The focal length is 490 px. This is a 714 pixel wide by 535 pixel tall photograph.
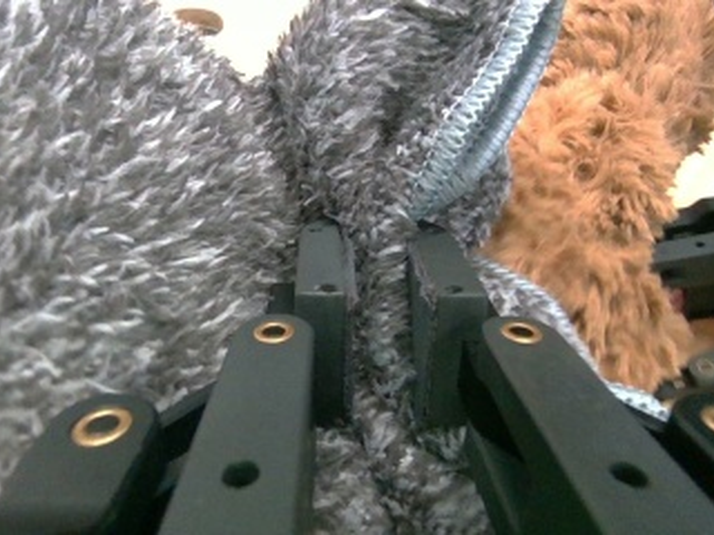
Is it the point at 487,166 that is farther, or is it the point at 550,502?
the point at 487,166

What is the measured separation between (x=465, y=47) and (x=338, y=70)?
28 millimetres

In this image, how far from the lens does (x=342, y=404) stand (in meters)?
0.087

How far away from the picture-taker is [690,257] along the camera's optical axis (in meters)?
0.196

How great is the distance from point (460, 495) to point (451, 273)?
0.040 m

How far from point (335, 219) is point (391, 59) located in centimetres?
3.7

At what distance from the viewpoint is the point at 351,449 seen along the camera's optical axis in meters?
0.094

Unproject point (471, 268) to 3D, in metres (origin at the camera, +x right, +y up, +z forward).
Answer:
(0.021, 0.000, 0.091)

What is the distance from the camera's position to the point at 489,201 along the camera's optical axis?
0.374 ft

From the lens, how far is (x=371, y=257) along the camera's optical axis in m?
0.103

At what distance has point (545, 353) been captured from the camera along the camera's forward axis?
0.072 metres

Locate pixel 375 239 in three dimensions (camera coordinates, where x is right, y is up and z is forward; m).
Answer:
(0.004, 0.006, 0.103)

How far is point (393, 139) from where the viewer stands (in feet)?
0.345

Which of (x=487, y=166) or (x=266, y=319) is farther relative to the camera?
(x=487, y=166)

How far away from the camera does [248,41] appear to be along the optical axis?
0.358 m

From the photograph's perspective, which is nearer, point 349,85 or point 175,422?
point 175,422

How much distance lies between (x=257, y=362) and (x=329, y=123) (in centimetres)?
5.8

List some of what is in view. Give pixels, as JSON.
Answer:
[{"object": "grey fleece garment", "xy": [90, 224]}]
